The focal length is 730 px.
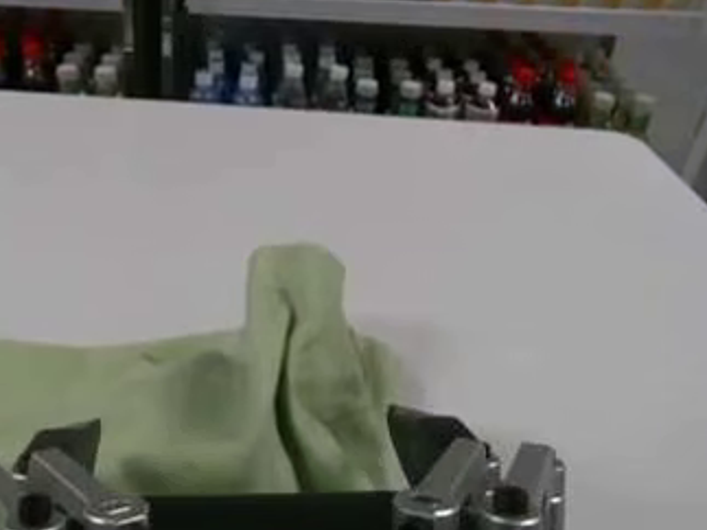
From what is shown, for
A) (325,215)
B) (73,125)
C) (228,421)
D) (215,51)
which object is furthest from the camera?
(215,51)

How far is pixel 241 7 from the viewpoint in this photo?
123.3cm

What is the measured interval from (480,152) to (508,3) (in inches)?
31.63

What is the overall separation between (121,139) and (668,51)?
1202mm

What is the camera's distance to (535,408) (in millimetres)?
357

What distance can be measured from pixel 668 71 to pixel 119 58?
40.34 inches

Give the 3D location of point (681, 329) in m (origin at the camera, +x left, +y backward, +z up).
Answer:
(-0.176, -0.429, -0.035)

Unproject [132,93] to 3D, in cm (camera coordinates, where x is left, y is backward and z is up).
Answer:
(38.2, -121.4, 29.7)

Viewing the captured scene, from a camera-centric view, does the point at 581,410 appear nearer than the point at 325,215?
Yes

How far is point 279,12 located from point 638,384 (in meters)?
1.031

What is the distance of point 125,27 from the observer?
1159 millimetres

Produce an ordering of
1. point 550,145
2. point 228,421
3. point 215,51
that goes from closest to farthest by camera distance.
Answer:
point 228,421 → point 550,145 → point 215,51

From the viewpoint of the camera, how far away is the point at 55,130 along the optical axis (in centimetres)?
54.0

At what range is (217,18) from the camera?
4.787 ft

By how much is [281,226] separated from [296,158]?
0.103 metres

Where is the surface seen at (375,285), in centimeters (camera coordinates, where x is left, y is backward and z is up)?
(-1.1, -42.3, -1.2)

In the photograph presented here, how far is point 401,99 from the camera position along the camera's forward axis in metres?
1.363

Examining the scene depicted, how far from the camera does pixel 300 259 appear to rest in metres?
0.291

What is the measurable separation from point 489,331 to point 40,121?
381 millimetres

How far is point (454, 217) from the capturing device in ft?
1.651

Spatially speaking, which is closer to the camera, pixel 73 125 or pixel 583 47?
pixel 73 125

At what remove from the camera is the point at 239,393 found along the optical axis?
0.832 feet

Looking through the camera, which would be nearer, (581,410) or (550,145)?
(581,410)
